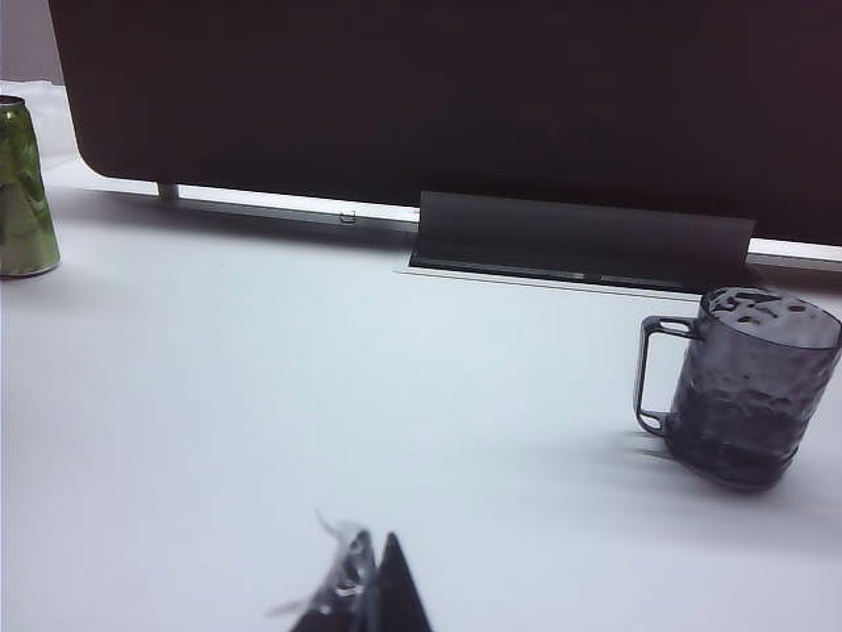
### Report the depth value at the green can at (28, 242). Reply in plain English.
Roughly 515 mm.

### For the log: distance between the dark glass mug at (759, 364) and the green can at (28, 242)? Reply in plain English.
~564 mm

